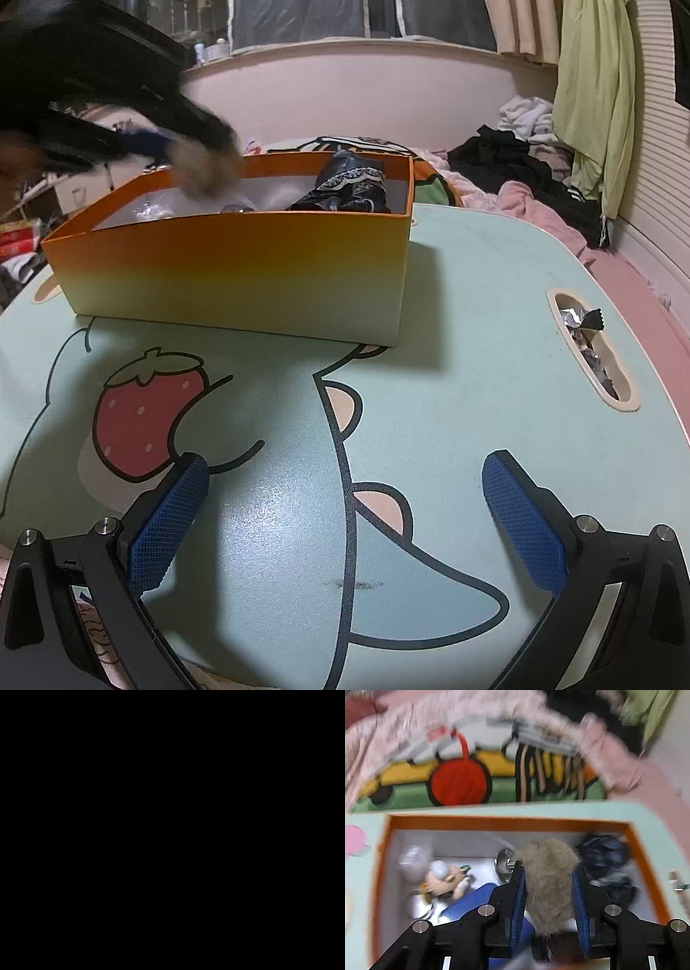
What's the camera's distance to the spot at pixel (424, 862)? No need to be exact. Don't use digits.

twenty centimetres

From the camera's point of view, how much farther is the patterned cushion at pixel (463, 775) than the small figurine at pixel (445, 881)? No need to be exact. Don't use digits.

nine centimetres

Say which is more distant from the camera: the spot at pixel (412, 941) or the grey-brown furry ball at pixel (550, 881).

the grey-brown furry ball at pixel (550, 881)

